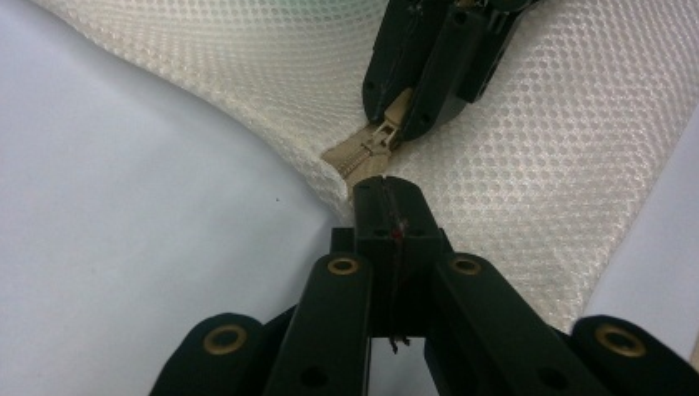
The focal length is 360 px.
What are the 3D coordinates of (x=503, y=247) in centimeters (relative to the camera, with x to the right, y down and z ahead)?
(4.2, 1.3, 9.9)

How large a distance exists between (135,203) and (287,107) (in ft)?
0.203

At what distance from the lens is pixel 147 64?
144mm

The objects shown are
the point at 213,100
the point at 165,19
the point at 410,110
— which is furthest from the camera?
the point at 165,19

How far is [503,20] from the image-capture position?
91mm

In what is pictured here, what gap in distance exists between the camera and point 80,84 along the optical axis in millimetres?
148

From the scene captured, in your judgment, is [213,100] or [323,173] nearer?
[323,173]

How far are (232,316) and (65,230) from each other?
97mm

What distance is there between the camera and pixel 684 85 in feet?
0.438

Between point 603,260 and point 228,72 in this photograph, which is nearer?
point 603,260

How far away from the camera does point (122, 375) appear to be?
0.101 meters

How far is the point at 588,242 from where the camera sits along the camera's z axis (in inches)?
4.33

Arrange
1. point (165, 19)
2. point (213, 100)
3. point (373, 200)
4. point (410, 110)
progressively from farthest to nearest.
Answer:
point (165, 19), point (213, 100), point (410, 110), point (373, 200)

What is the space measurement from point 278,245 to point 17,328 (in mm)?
81

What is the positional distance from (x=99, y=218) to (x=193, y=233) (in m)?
0.035

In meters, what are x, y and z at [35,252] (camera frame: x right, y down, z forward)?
(-0.103, 0.018, 0.118)

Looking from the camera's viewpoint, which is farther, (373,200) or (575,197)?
(575,197)

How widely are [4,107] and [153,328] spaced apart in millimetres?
116

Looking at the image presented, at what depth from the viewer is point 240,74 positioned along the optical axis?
0.468 feet

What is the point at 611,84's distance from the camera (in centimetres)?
13.3

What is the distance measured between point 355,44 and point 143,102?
8.8cm

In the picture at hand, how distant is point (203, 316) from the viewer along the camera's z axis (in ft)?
0.350

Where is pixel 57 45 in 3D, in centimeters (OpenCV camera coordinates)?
(-12.8, -6.7, 15.7)
